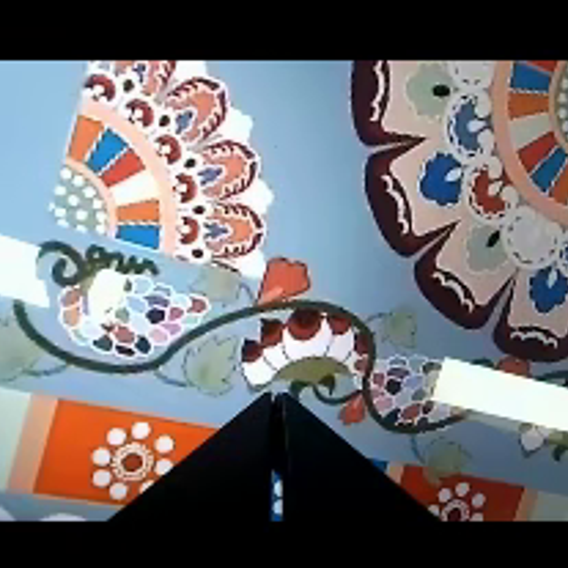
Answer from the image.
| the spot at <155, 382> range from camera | 19.5 inches |
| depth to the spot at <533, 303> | 23.1 inches |
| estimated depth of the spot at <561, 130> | 22.5 inches |
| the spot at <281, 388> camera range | 20.8 inches |
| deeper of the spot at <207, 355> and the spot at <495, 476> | The spot at <495, 476> |
